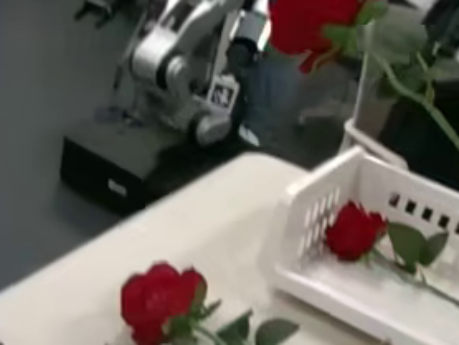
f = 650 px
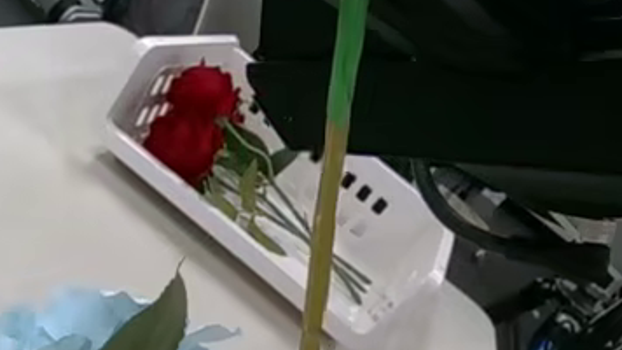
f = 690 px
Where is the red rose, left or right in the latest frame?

left

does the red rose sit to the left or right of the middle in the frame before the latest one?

right

